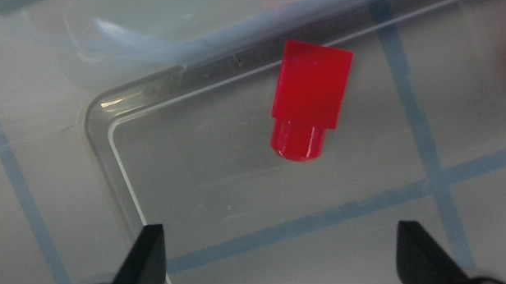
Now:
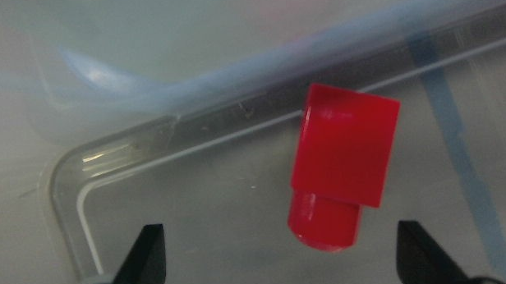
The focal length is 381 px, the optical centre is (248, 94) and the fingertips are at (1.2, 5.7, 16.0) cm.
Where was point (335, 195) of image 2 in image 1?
[304, 121]
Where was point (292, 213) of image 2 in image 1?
[274, 135]
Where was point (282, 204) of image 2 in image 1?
[267, 132]
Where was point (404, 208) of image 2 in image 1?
[359, 133]
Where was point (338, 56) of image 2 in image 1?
[312, 16]
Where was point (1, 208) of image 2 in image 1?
[48, 139]
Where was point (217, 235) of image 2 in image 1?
[217, 156]
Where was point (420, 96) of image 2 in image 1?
[376, 47]
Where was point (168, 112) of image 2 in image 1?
[177, 63]
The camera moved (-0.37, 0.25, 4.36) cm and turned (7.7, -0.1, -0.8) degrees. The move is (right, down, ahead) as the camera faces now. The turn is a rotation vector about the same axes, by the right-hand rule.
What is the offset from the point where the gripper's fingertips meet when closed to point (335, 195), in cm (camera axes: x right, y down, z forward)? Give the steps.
Match in image 1: (304, 121)
Lens distortion: small
Corrected for the turn = (304, 121) rotated by (-7.7, 0.1, 0.8) degrees = (305, 174)
Parallax in x = 305 - 335 = -30 px
Pixels from centre = 305 - 248 = 57 px
Depth = (focal length * move right - pixels from centre * move ahead) / parallax = (381 * (-0.37) - 57 * 4.36) / (-30) = (-140.97 - 248.52) / (-30) = -389.49 / (-30) = 13.0 cm
Right of the camera = (x - centre x) * depth / focal length = (335 - 248) * 13.0 / 381 = 3.0 cm
Down from the camera = (y - centre y) * depth / focal length = (195 - 94) * 13.0 / 381 = 3.4 cm
From the fingertips = (right, down, depth) - fingertips = (3.0, 3.4, 13.0) - (1.2, 5.7, 16.0) = (1.8, -2.3, -3.0) cm
Would the fingertips close on that exact spot? no
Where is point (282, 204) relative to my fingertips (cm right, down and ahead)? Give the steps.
Match in image 1: (267, 132)
Lens distortion: small
Corrected for the turn = (267, 132) rotated by (-7.7, 0.1, 0.8) degrees = (267, 185)
Parallax in y = 185 - 204 = -19 px
Pixels from centre = 185 - 94 = 91 px
Depth = (focal length * move down - pixels from centre * move ahead) / parallax = (381 * 0.25 - 91 * 4.36) / (-19) = (95.25 - 396.76) / (-19) = -301.51 / (-19) = 15.9 cm
Right of the camera = (x - centre x) * depth / focal length = (282 - 248) * 15.9 / 381 = 1.4 cm
Down from the camera = (y - centre y) * depth / focal length = (204 - 94) * 15.9 / 381 = 4.6 cm
From the fingertips = (right, down, depth) - fingertips = (1.4, 4.6, 15.9) - (1.2, 5.7, 16.0) = (0.2, -1.1, -0.1) cm
Would the fingertips close on that exact spot? maybe
